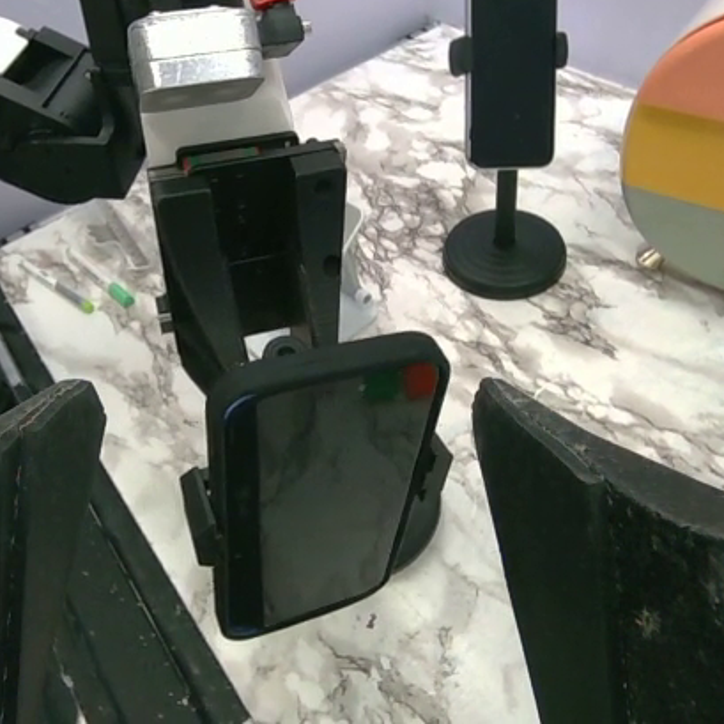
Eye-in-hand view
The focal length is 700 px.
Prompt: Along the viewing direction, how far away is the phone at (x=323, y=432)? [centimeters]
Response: 20.9

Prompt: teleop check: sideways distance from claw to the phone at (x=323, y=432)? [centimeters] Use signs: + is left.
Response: -1.0

